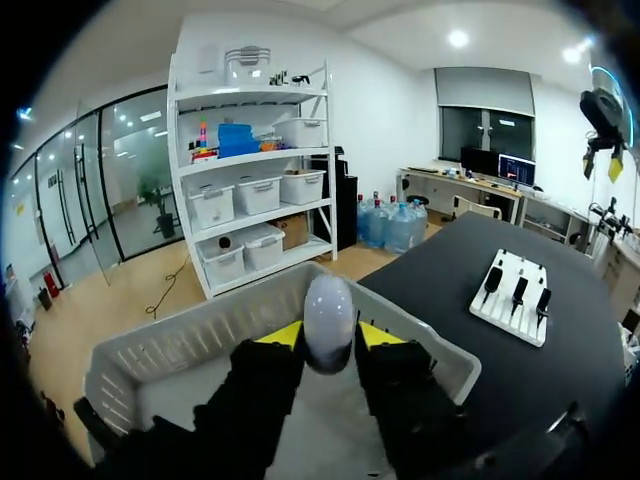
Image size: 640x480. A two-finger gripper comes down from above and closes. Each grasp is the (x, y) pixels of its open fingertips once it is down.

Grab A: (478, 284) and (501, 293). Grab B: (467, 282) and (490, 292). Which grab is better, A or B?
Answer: A

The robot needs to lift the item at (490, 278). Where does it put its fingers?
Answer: [[479, 283], [501, 292]]

